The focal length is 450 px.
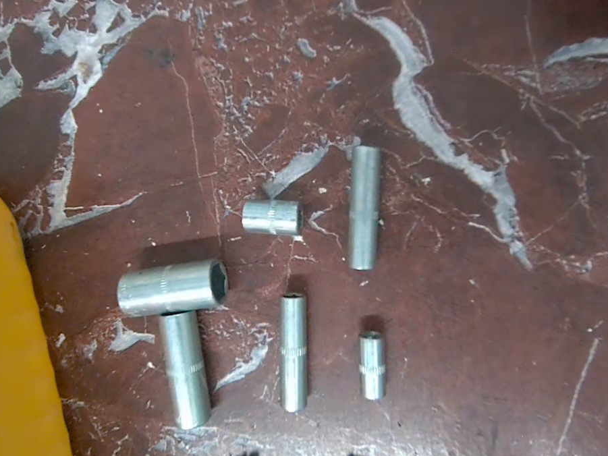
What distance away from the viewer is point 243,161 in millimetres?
207

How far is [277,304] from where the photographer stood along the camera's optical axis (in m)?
0.208

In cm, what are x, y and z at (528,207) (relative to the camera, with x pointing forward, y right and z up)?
(18.2, 8.8, 0.8)

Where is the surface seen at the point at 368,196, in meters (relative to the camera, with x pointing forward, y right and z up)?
(0.186, 0.026, 0.012)

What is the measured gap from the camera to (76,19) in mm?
221

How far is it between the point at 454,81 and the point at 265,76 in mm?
80

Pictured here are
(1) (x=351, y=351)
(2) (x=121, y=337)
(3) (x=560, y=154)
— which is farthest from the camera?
(2) (x=121, y=337)

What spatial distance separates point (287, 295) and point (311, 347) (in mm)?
25

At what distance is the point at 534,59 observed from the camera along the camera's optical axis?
0.178 metres

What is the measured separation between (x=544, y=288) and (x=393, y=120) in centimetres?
8.7

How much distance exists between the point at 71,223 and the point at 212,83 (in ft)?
0.325

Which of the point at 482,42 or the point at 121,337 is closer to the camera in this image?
the point at 482,42

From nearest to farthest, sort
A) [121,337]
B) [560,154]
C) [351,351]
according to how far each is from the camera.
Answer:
[560,154] < [351,351] < [121,337]

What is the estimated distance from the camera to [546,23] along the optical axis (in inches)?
6.94

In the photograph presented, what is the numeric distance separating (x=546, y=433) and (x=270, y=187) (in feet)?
0.483

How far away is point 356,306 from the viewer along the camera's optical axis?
20.0 cm

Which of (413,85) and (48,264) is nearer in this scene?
(413,85)

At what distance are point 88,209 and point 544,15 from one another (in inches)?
8.57

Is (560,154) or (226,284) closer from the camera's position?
(560,154)

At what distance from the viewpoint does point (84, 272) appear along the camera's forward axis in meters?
0.229

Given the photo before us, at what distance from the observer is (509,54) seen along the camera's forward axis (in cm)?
18.0

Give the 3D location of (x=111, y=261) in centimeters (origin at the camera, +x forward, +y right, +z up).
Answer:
(22.5, -9.6, -1.5)

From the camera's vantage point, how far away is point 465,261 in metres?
0.189
